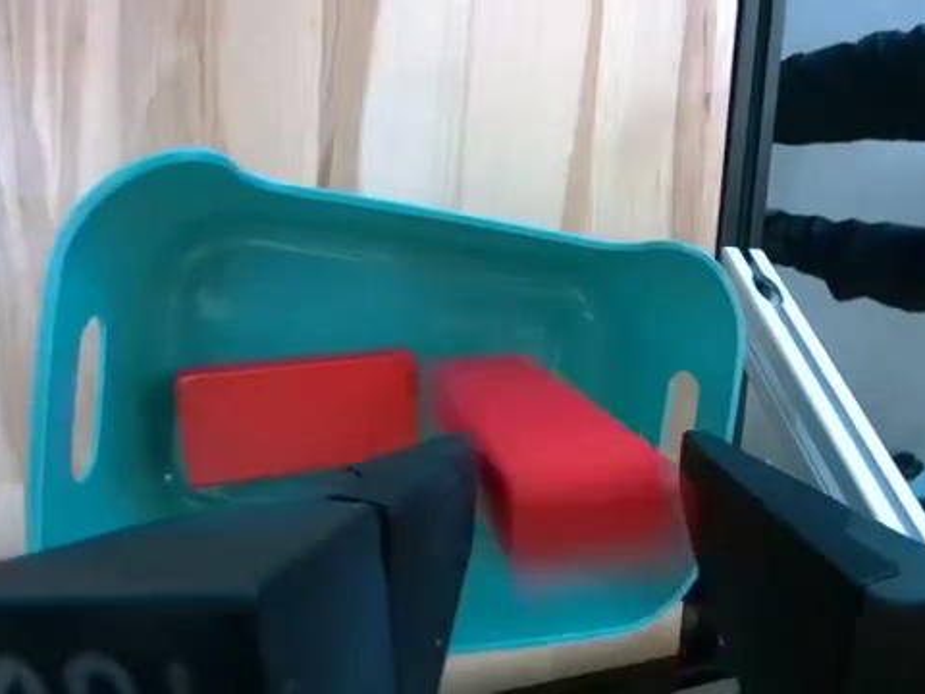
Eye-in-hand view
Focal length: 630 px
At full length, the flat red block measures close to 6 centimeters.
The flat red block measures 3 centimeters across.
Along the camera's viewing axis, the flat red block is 17 centimeters out.
